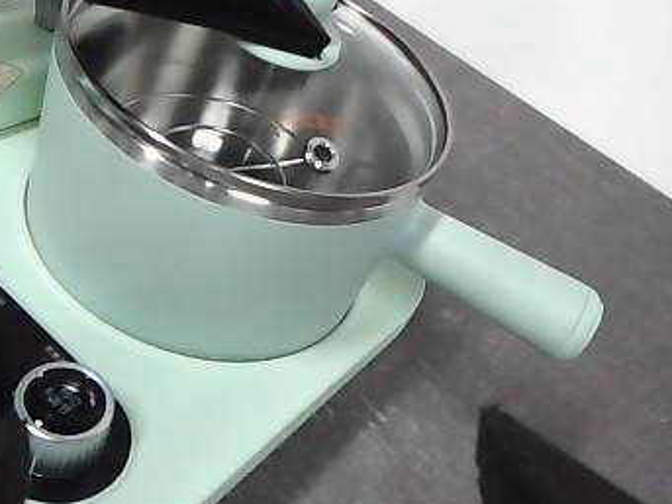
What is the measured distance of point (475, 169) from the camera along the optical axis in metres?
0.637

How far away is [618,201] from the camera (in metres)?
0.682

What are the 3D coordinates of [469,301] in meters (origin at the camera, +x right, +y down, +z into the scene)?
(0.054, 0.020, 0.365)

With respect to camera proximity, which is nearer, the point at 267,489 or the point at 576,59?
the point at 267,489

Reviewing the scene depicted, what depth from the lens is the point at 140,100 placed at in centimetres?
38.1

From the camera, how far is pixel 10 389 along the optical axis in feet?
0.977

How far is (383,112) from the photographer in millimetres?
373

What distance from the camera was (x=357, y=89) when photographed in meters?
0.373

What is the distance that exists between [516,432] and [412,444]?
0.324 metres

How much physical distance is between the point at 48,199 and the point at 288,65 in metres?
0.106

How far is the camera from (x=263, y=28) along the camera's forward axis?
0.316m

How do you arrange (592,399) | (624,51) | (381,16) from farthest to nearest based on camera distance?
(381,16), (624,51), (592,399)

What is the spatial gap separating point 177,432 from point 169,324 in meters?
0.041

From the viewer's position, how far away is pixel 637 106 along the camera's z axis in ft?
2.310

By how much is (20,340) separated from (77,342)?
0.071ft

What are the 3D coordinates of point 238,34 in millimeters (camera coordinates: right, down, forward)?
(-36, -80, 319)

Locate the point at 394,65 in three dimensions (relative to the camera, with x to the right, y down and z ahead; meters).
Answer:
(0.025, -0.079, 0.377)

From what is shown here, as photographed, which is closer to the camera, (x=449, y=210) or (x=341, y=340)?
(x=341, y=340)

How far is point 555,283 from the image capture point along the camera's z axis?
0.355m

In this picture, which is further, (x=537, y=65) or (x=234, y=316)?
(x=537, y=65)

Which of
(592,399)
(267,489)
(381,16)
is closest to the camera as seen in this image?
(267,489)

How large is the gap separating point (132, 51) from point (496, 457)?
299 mm

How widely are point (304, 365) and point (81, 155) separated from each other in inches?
4.92
